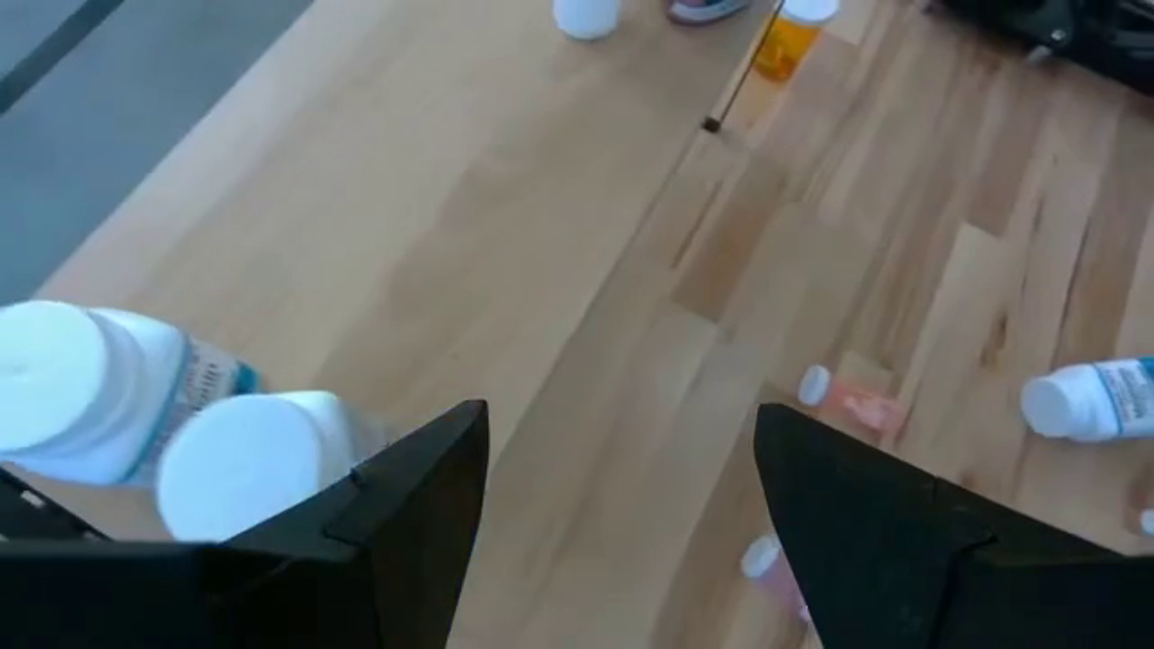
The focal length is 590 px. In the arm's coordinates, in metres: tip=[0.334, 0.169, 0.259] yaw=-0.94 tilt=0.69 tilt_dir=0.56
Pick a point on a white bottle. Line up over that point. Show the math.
White bottle: at (110, 375)
Spot straight below the gripper: (573, 504)
Gap right in the picture ≈ -0.130 m
Gap up in the picture ≈ 0.021 m
Picture right, in the arm's axes = (cos(yaw), sin(yaw)) = (cos(-0.94), sin(-0.94)) = (0.590, -0.808)
Picture up, in the arm's axes = (-sin(yaw), cos(yaw)) = (0.808, 0.590)
Move = gap right × picture right + gap up × picture up = -0.130 × (0.590, -0.808) + 0.021 × (0.808, 0.590) = (-0.060, 0.117) m
Goal = tip + move = (0.334, 0.169) + (-0.060, 0.117) = (0.274, 0.286) m
Distance to move = √((-0.060)² + 0.117²) = 0.131 m
Lined up before the move (within 0.02 m)? 0.131 ≥ 0.02, so no
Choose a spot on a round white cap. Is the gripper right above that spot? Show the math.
Round white cap: at (54, 343)
Spot straight below the gripper: (573, 504)
Gap right in the picture ≈ -0.142 m
Gap up in the picture ≈ 0.028 m
Picture right, in the arm's axes = (cos(yaw), sin(yaw)) = (cos(-0.94), sin(-0.94)) = (0.590, -0.808)
Picture up, in the arm's axes = (-sin(yaw), cos(yaw)) = (0.808, 0.590)
Move = gap right × picture right + gap up × picture up = -0.142 × (0.590, -0.808) + 0.028 × (0.808, 0.590) = (-0.061, 0.131) m
Goal = tip + move = (0.334, 0.169) + (-0.061, 0.131) = (0.273, 0.300) m
Distance to move = √((-0.061)² + 0.131²) = 0.145 m
Lined up (within 0.02 m)? 0.145 ≥ 0.02, so no
